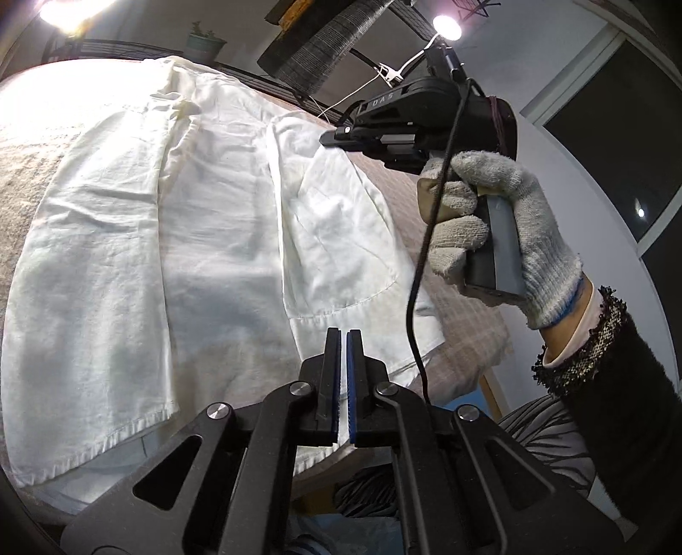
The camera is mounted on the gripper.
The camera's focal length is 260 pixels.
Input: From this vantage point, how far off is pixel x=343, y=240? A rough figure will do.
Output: 24 cm.
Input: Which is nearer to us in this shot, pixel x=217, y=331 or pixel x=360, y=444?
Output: Pixel x=360, y=444.
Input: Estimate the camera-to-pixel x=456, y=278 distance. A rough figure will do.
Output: 16 cm.
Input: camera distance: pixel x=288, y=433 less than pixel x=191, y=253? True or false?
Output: True.
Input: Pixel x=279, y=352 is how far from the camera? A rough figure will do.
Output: 16 cm.
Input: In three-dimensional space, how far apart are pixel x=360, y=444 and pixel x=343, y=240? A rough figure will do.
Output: 19 cm.
